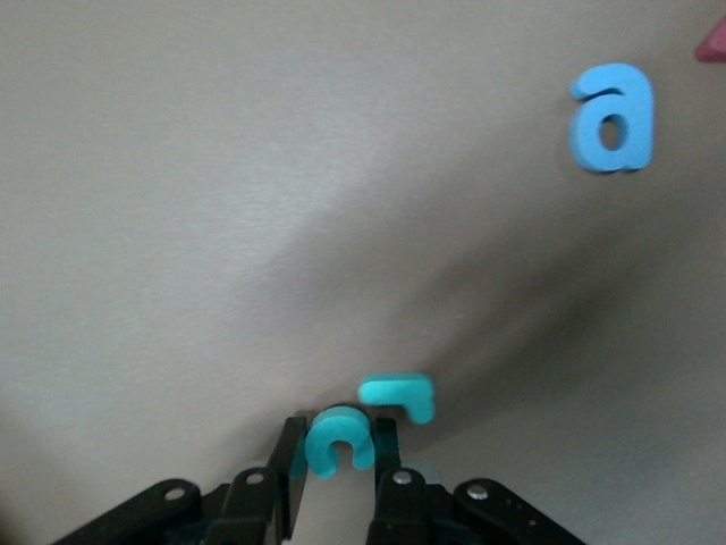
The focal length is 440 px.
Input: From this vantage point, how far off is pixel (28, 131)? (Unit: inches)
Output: 6.1 in
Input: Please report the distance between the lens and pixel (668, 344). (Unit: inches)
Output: 6.1 in
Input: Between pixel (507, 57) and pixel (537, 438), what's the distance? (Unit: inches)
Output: 5.3 in
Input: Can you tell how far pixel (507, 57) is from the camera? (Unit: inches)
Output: 5.8 in
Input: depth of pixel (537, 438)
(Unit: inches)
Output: 6.3 in
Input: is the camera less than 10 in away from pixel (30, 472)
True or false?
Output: True
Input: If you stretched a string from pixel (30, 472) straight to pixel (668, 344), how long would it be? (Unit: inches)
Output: 9.6 in
